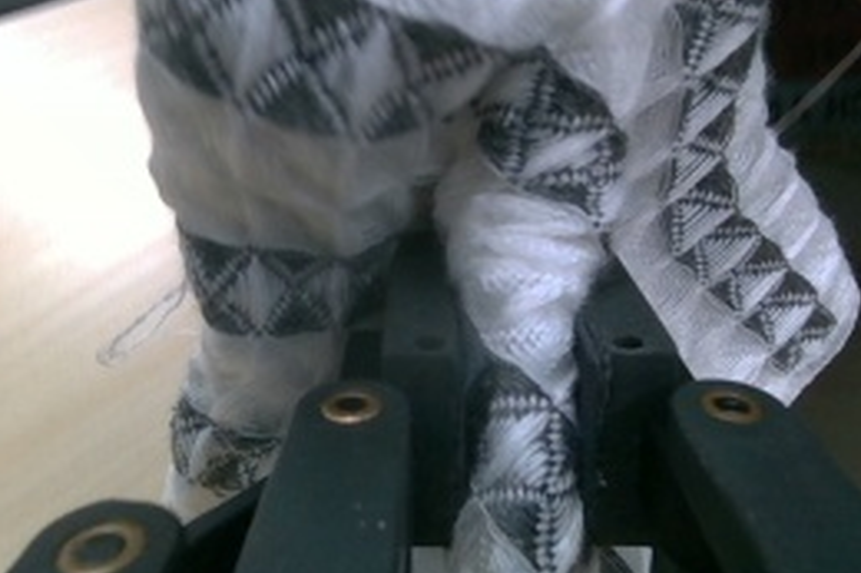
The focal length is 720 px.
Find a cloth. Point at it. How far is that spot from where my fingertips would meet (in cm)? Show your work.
Where the fingertips would meet: pixel (489, 296), depth ≈ 11.4 cm
Cloth: pixel (455, 21), depth ≈ 7.3 cm
Ahead = object depth − fingertip depth = 7.3 − 11.4 = -4.1 cm
Right of the fingertips ≈ -0.7 cm
Down from the fingertips ≈ -3.1 cm
Straight-line distance = √(ahead² + right² + down²) = √((-4.1)² + (-0.7)² + (-3.1)²) = 5.2 cm
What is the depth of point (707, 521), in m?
0.06
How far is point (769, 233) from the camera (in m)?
0.11
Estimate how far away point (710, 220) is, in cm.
10.5
